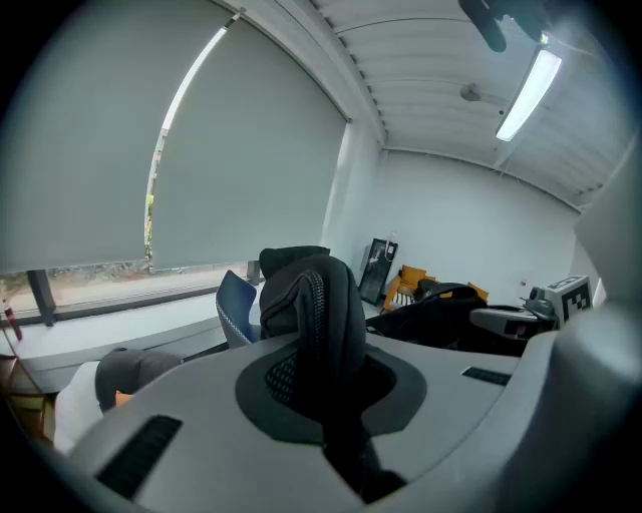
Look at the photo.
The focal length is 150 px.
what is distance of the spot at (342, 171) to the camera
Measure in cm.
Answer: Approximately 171 cm.
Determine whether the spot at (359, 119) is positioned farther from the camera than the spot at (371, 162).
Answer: No.
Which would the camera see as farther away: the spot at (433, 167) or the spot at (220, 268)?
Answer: It's the spot at (433, 167).
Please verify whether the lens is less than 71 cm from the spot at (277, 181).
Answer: No.
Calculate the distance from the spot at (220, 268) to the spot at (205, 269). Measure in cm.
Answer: About 15 cm.
